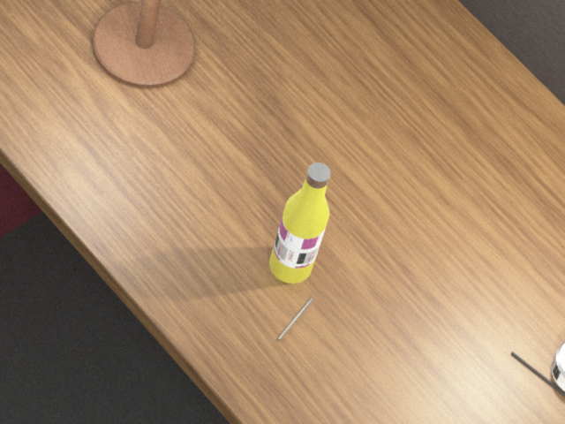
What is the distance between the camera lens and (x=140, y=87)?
10.949 feet

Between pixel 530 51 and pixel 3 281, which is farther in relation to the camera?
pixel 3 281

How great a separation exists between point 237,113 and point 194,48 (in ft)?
0.40

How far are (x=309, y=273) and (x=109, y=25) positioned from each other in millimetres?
491

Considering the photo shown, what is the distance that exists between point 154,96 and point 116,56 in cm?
8.1

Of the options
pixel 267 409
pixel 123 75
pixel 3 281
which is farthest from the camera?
pixel 3 281

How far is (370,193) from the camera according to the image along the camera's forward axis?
3.30m

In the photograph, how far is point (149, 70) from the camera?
334.0 cm

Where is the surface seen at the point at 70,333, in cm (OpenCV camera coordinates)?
(-37.8, 21.6, 411.8)

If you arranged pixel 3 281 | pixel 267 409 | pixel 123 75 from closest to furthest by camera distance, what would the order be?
pixel 267 409 < pixel 123 75 < pixel 3 281

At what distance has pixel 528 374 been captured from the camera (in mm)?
3176

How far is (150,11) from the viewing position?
3.29m

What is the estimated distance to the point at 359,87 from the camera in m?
3.40

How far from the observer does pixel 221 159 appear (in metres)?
3.29

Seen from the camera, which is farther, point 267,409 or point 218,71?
point 218,71

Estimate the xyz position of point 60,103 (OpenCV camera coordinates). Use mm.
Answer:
(-316, -154, 3299)

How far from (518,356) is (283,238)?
14.47 inches

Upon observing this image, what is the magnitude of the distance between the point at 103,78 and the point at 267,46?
9.96 inches

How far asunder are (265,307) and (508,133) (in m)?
0.49

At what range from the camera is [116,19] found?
11.089ft

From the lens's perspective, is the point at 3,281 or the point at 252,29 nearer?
the point at 252,29

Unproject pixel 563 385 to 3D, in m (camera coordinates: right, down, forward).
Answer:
(0.384, 0.237, 3.159)

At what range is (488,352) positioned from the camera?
3.19 m
